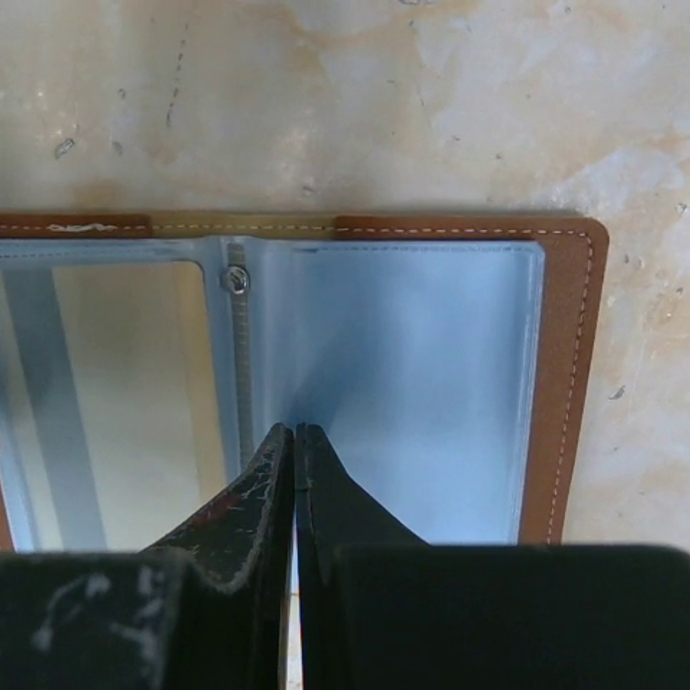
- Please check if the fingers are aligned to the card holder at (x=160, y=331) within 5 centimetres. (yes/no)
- yes
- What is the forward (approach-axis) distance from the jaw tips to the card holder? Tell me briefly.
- Something like 2.2 centimetres.
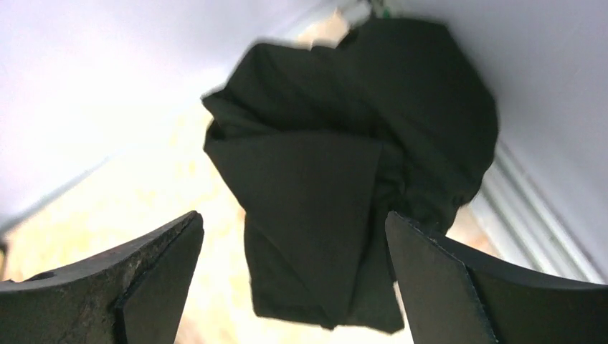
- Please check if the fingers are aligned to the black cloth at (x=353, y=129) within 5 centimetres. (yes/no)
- no
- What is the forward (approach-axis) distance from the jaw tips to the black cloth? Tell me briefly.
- Something like 13.2 centimetres.
